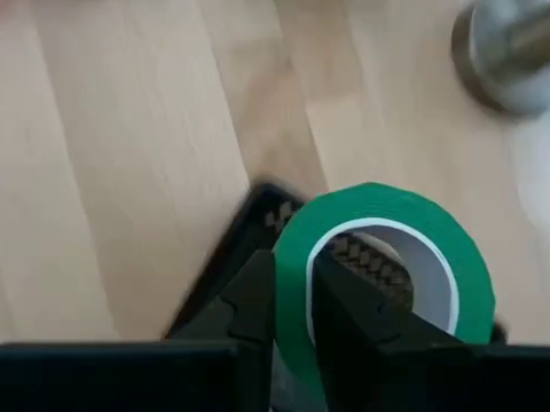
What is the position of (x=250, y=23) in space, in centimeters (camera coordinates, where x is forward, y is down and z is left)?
(22.9, -11.3, 1.5)

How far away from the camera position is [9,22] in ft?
0.629

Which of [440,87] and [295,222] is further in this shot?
[440,87]

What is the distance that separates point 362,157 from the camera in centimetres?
24.2

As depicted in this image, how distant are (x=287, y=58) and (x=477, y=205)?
0.164 meters

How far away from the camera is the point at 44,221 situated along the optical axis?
189 millimetres

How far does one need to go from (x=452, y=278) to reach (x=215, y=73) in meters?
0.174

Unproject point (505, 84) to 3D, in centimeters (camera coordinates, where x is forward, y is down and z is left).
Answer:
(26.0, -8.4, -15.8)

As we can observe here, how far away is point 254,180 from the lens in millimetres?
222

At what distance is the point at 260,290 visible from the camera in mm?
78

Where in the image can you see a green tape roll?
(387,269)

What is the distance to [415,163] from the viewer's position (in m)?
0.252

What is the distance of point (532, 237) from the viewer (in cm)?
27.3

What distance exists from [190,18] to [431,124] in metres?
0.171

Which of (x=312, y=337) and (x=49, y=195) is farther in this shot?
(x=49, y=195)

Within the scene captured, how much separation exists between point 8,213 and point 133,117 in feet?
0.267

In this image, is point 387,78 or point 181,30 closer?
point 181,30

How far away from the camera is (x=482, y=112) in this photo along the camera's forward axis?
0.271 metres
